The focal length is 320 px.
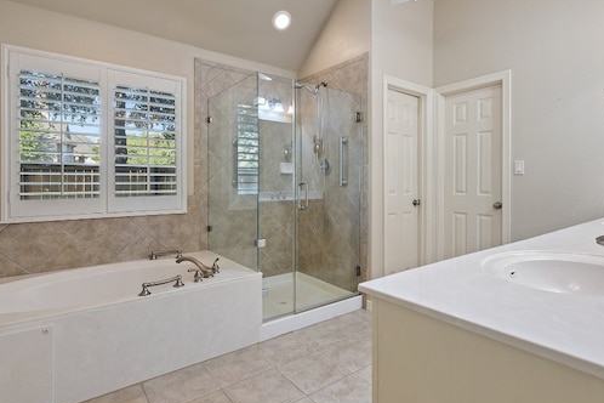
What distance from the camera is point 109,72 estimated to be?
268 centimetres

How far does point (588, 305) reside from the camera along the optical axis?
0.69 meters

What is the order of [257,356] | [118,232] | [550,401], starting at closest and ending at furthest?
[550,401] → [257,356] → [118,232]

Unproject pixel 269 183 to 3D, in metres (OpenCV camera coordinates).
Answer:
(-0.28, -0.16, 2.95)

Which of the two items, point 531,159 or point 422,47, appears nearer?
point 531,159

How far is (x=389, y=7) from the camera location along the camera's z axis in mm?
2893

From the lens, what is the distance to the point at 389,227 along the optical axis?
3086 millimetres

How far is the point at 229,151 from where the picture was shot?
3050 mm

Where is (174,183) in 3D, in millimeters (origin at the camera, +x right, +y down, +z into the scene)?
(-1151, -164, 2993)

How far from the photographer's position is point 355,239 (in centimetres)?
309

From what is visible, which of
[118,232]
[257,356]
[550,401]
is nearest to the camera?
[550,401]

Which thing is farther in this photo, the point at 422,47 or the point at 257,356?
the point at 422,47

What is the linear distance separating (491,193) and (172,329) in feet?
9.36

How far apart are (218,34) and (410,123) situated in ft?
6.83

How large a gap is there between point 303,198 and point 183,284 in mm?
1363

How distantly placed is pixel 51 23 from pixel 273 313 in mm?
2774

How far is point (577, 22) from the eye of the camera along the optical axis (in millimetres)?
2301

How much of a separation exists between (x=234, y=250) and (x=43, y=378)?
4.72ft

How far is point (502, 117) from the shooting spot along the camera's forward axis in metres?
2.77

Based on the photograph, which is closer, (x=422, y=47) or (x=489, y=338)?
(x=489, y=338)

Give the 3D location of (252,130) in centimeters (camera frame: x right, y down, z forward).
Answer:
(-43, -63, 287)

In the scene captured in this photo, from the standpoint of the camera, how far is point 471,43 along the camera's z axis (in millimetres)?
2976

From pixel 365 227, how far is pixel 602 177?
5.95ft
